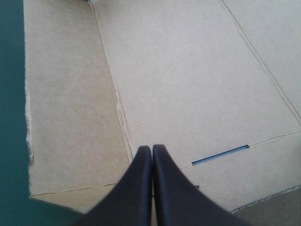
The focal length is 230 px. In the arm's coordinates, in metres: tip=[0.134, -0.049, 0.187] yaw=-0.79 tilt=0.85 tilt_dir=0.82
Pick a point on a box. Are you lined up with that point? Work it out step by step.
Box: at (188, 71)
Spot straight below the gripper: (158, 192)
Gap right in the picture ≈ 0.044 m
Gap up in the picture ≈ 0.140 m
Picture right, in the arm's axes = (cos(yaw), sin(yaw)) = (cos(-0.79), sin(-0.79)) = (0.704, -0.710)
Picture up, in the arm's axes = (-sin(yaw), cos(yaw)) = (0.710, 0.704)
Move = gap right · picture right + gap up · picture up = 0.044 · (0.704, -0.710) + 0.140 · (0.710, 0.704) = (0.130, 0.067) m
Target = tip + move = (0.134, -0.049) + (0.130, 0.067) = (0.264, 0.018) m
Distance to move = √(0.130² + 0.067²) = 0.146 m
Lined up (within 0.02 m)? 0.146 ≥ 0.02, so no
